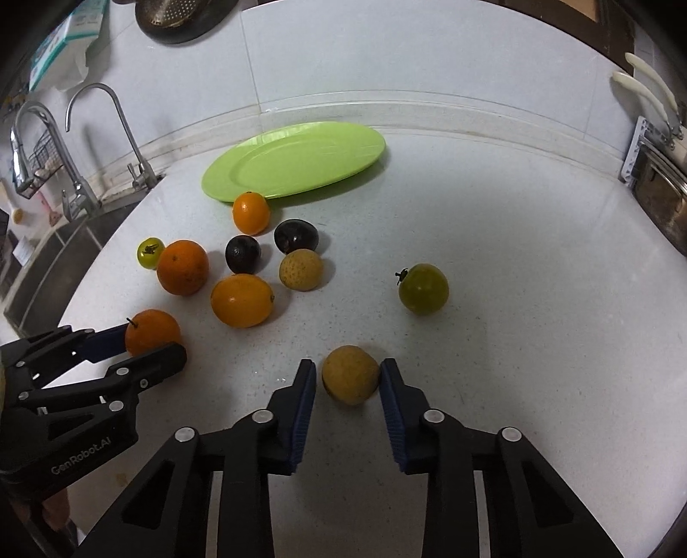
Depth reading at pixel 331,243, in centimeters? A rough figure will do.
19 cm
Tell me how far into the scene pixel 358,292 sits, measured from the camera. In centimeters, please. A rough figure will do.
16 cm
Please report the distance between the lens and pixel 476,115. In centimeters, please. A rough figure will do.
30 cm
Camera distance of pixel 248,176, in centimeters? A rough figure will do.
27 cm
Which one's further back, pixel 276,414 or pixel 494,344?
Pixel 494,344
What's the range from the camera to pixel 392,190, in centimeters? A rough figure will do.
23 cm
